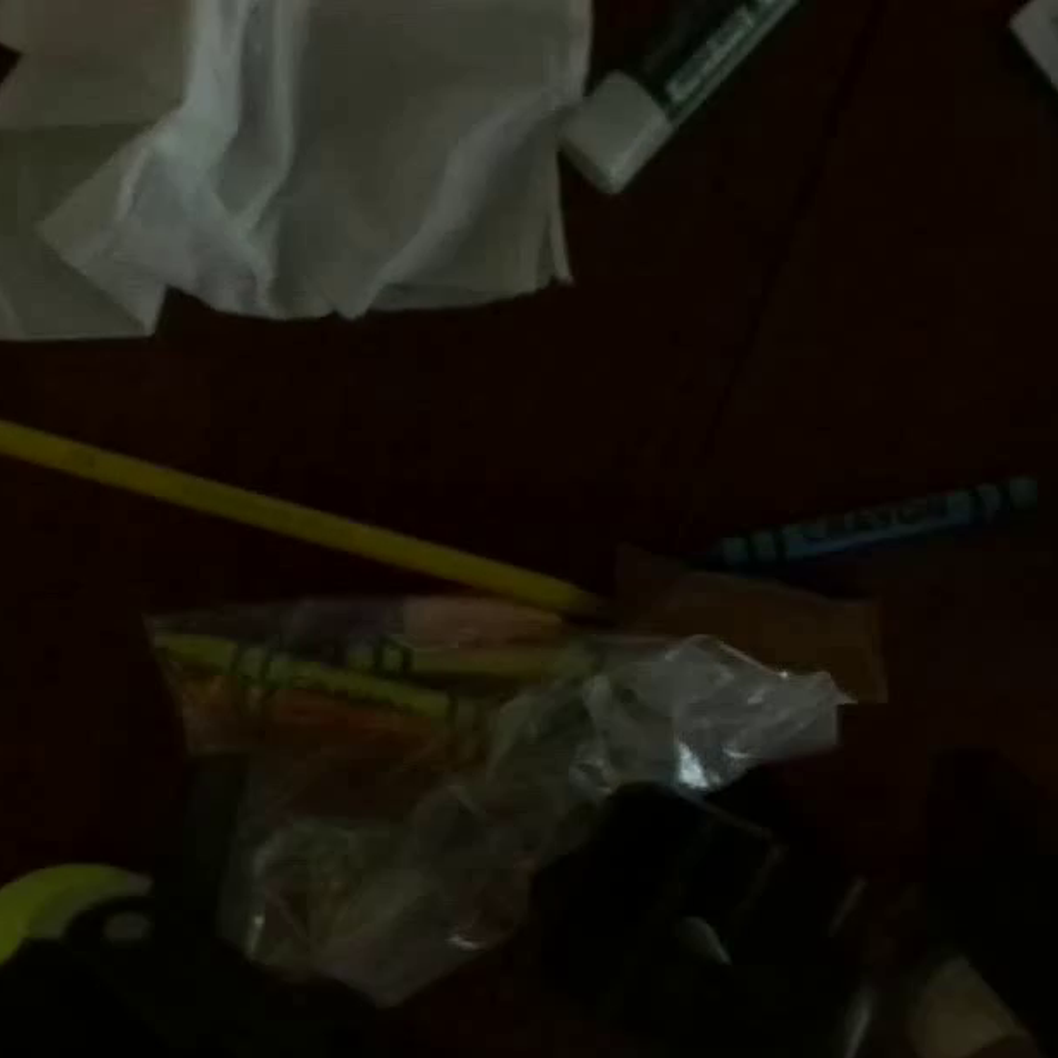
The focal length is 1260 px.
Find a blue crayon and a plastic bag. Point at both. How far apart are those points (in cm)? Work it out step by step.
Blue crayon: pixel (979, 505), depth ≈ 29.0 cm
Plastic bag: pixel (443, 721), depth ≈ 28.8 cm
Offset across the image ≈ 13.2 cm
Depth offset = 29.0 - 28.8 = 0.2 cm
Total distance = √(offset across the image² + depth offset²) = √(13.2² + 0.2²) = 13.2 cm
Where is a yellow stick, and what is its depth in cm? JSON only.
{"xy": [14, 441], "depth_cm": 29.2}
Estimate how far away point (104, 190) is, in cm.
25.1
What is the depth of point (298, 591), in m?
0.302
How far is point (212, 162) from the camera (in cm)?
25.8
